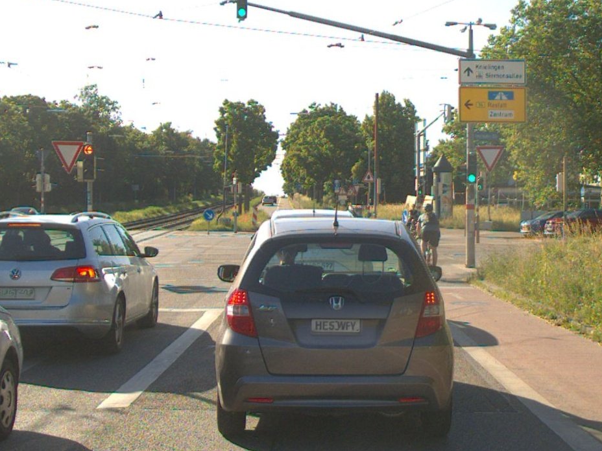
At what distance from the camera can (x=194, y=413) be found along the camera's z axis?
26.8ft

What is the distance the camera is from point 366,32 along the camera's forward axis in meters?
28.4

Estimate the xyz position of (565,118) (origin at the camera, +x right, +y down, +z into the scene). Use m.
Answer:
(19.01, -7.30, 74.19)

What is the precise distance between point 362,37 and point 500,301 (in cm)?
867

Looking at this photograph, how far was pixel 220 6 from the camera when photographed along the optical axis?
2040 centimetres

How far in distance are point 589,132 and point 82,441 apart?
69704 mm

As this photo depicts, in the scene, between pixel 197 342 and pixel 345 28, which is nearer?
pixel 197 342

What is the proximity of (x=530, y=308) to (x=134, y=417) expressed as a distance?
10.6 metres

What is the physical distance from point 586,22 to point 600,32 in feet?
3.84

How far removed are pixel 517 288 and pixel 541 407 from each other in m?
10.9

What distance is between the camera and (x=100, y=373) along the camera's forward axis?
10275 millimetres

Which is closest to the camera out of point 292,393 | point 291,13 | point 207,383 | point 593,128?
point 292,393

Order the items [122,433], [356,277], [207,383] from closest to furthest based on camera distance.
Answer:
[122,433]
[356,277]
[207,383]

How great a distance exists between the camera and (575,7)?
7766 cm

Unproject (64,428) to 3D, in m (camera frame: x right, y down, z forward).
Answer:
(-1.71, 1.40, 7.70)

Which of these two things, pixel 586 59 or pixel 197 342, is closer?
pixel 197 342

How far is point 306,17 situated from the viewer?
2762 centimetres

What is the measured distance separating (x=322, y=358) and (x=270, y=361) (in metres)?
0.35

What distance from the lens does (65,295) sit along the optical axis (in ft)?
35.7

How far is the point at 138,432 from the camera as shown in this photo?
7483 millimetres

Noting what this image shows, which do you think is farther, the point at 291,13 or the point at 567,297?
the point at 291,13

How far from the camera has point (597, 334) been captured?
13338mm

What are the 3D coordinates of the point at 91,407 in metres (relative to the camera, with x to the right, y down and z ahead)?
(-1.67, 1.40, 8.51)
